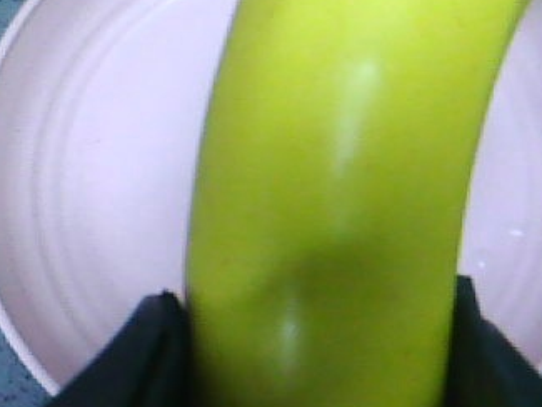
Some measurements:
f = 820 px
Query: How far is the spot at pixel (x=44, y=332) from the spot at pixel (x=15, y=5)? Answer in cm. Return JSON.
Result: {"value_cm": 12.0}
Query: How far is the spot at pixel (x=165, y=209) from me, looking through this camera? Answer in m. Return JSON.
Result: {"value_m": 0.269}
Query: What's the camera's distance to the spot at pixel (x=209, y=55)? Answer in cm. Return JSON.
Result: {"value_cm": 28.2}
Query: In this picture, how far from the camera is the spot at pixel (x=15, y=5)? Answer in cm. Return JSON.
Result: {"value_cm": 29.3}
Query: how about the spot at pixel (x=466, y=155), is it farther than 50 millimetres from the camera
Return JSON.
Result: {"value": true}
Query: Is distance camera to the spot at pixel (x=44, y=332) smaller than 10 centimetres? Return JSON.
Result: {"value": false}
